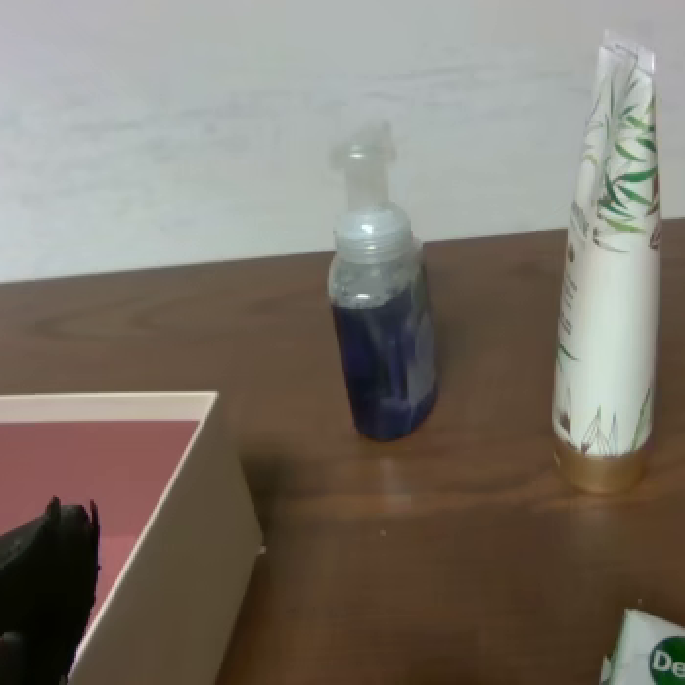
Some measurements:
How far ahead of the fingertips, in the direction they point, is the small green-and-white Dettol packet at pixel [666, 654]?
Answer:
7.9 cm
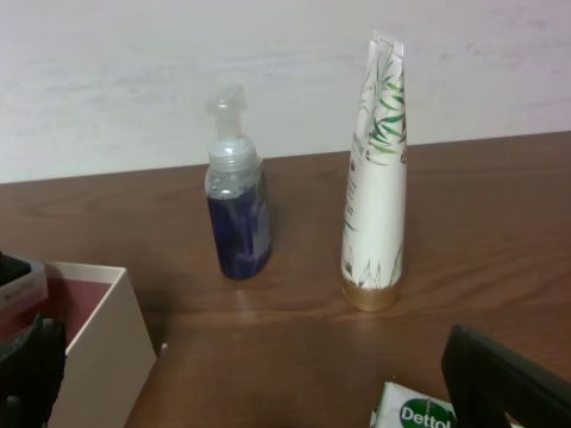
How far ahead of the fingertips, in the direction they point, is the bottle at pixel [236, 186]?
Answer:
23.4 cm
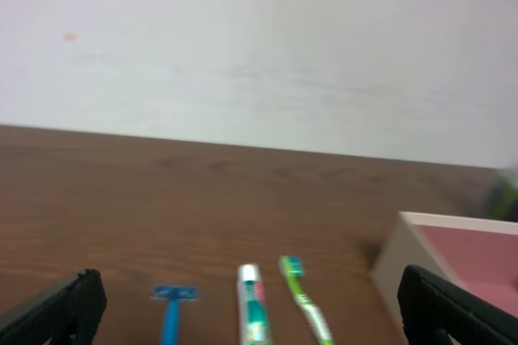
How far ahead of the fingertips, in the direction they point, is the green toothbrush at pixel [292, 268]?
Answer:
19.3 cm
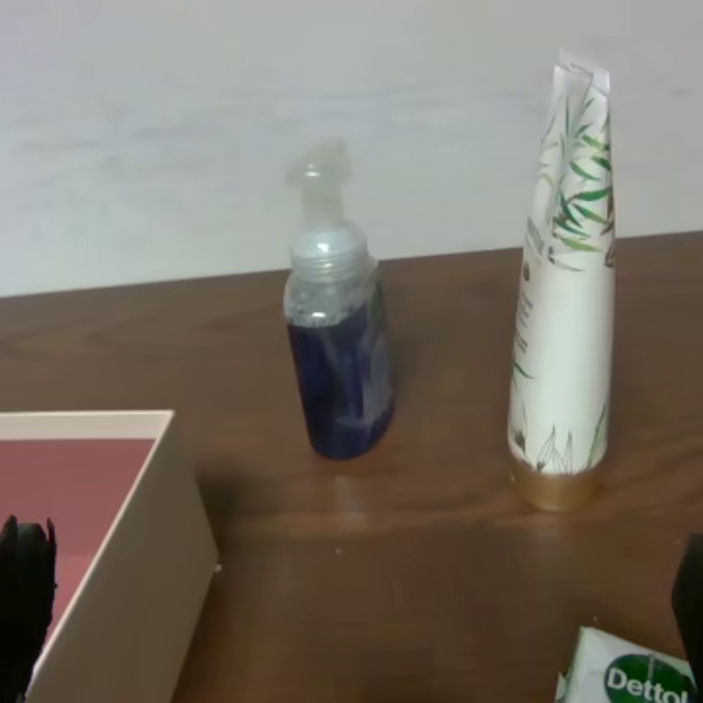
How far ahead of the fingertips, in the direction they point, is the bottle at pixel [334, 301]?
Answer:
23.5 cm
